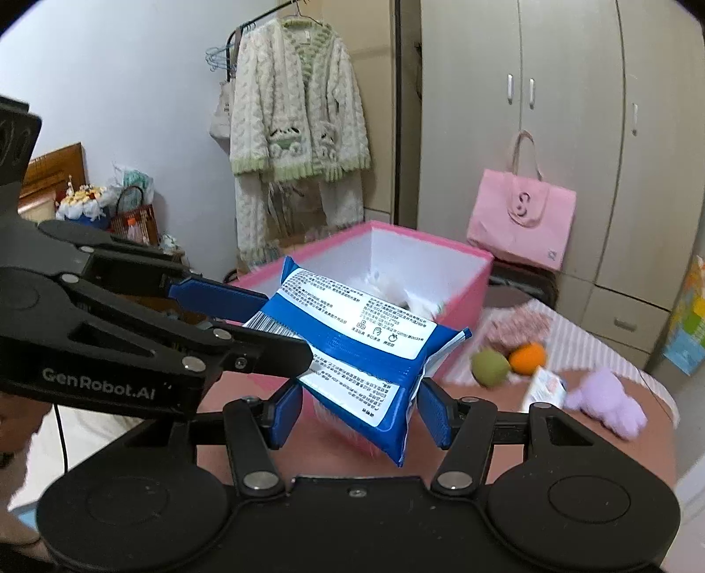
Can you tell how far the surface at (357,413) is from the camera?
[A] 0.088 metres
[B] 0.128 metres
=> B
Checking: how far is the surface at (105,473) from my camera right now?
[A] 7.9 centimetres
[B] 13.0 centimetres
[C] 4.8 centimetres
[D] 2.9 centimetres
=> C
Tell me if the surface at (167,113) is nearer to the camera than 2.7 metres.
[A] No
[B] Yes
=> B
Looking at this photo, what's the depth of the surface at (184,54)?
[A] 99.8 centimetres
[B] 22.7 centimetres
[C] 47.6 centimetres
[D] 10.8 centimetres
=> A
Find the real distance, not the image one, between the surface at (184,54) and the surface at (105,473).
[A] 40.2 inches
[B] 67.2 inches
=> B
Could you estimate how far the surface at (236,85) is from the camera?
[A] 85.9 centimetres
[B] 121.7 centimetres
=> A
